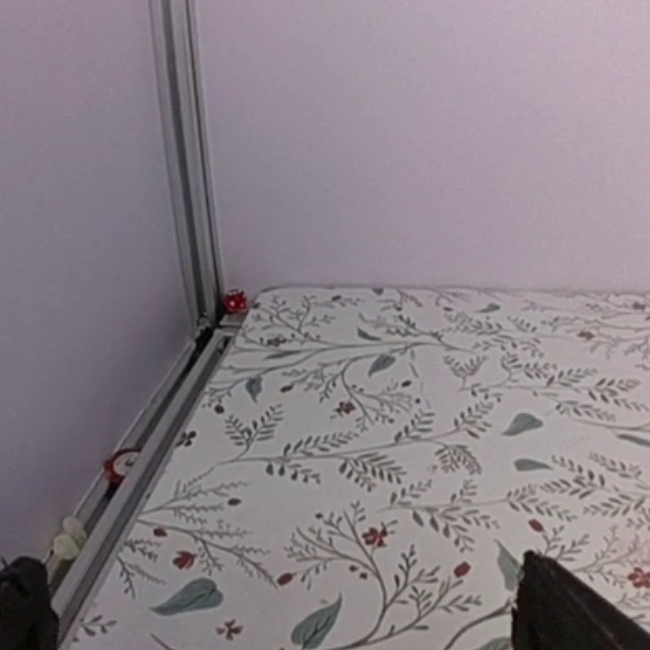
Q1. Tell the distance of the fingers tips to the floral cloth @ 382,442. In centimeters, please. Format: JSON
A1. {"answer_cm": 25.1}

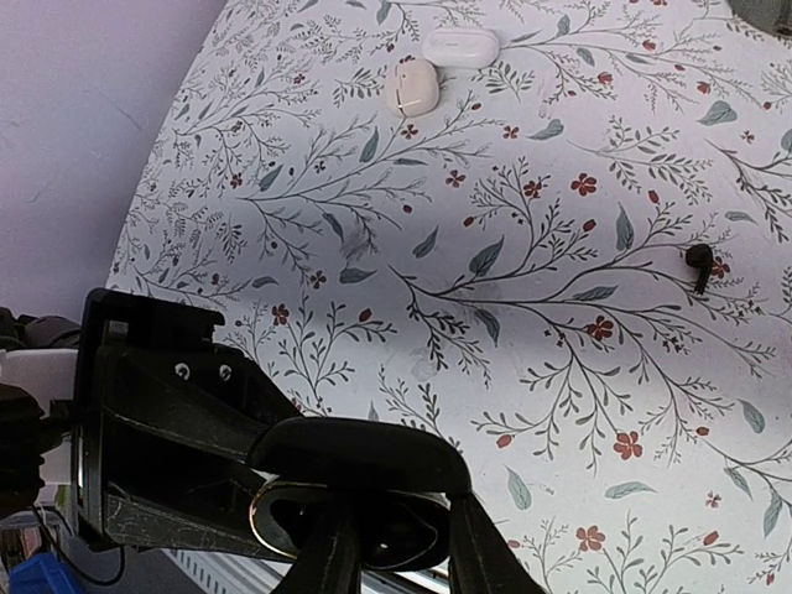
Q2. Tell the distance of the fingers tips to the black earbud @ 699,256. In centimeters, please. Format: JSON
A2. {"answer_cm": 22.8}

